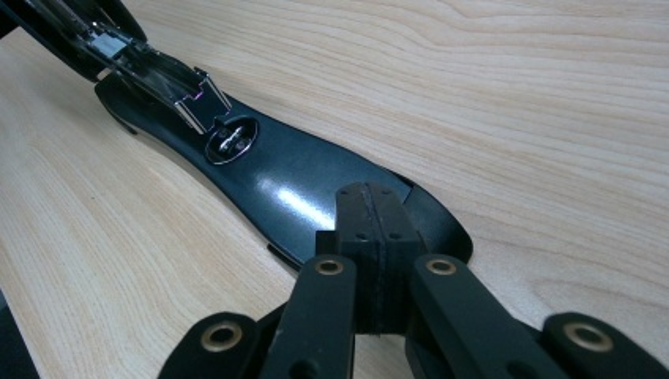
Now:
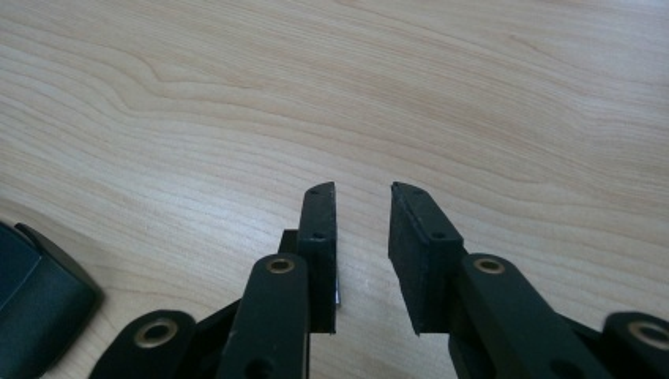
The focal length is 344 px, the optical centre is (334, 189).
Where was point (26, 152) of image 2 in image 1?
[325, 87]
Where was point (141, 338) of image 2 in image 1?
on the gripper
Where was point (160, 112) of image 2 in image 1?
[478, 47]
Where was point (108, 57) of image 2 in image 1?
[394, 0]
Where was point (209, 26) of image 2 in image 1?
out of view
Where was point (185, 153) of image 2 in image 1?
[530, 88]
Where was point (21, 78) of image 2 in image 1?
[307, 24]
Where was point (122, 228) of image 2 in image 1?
[466, 167]
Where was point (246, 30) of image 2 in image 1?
out of view
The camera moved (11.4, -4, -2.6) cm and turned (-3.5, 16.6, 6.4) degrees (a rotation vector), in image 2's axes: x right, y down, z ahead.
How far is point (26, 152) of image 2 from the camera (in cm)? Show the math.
In image 1: (325, 87)
Lens distortion: small
With the camera's turn undone = (325, 87) rotated by (3.5, -16.6, -6.4) degrees = (207, 65)
Disparity in x = 207 − 26 = 181 px
Pixels from centre = 207 − 334 = -127 px
Depth = (focal length × move right − pixels from centre × move ahead) / disparity = (344 × 11.4 − (-127) × (-2.6)) / 181 = (3921.6 − 330.2) / 181 = 3591.4 / 181 = 19.8 cm
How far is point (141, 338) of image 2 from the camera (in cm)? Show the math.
In image 1: it moves with the camera, so can't triangulate
Estimated depth ≈ 5.5 cm
